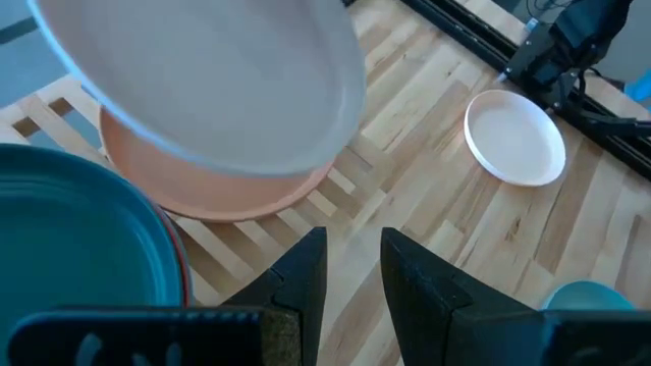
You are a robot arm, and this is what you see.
Estimate the camera's range to the dark teal plate @ (70, 253). In centimetres, please.

18.7 centimeters.

Now find how far the spot at pixel (325, 128) is from the dark teal plate @ (70, 253). In centimetres, please.

16.5 centimeters.

The spot at pixel (177, 22) — depth? In centimetres, please.

17.5 centimeters.

